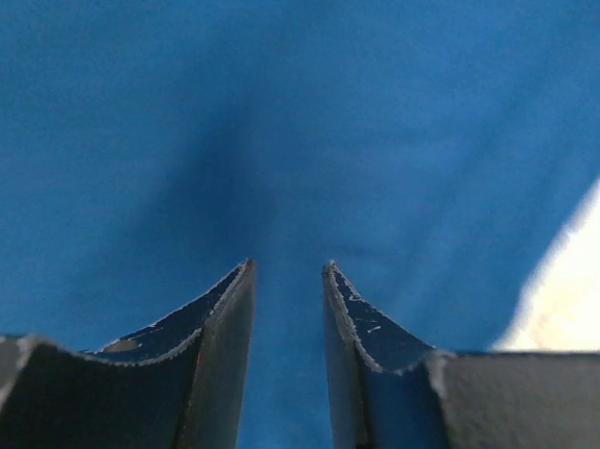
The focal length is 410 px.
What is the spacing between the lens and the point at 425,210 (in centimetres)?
23.1

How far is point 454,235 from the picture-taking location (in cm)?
24.1

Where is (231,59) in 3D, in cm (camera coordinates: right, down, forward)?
(-3.1, -7.5, 18.6)

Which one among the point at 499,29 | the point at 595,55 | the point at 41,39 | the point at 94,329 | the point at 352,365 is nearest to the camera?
the point at 352,365

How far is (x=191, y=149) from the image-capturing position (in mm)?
188

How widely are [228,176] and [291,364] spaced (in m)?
0.109

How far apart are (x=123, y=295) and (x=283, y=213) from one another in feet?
0.279

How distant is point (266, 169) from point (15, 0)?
0.396 feet

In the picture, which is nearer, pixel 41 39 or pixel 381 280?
pixel 41 39

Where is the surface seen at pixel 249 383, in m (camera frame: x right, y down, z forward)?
(-0.027, 0.086, 0.220)

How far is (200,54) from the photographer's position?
0.597 feet

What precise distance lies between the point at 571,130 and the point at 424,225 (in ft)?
0.377

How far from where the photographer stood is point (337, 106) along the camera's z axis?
204mm

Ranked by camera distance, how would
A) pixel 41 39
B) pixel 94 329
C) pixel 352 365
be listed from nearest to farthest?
1. pixel 352 365
2. pixel 41 39
3. pixel 94 329

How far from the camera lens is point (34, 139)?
0.171m

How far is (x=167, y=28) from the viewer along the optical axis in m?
0.176

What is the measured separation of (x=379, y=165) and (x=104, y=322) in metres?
0.157

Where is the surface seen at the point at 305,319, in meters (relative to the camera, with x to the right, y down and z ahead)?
(0.003, 0.052, 0.222)

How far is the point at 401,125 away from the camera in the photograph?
0.708 ft

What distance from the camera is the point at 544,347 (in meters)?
0.280

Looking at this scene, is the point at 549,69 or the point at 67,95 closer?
the point at 67,95

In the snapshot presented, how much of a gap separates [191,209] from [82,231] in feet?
0.158

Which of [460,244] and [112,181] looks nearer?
[112,181]
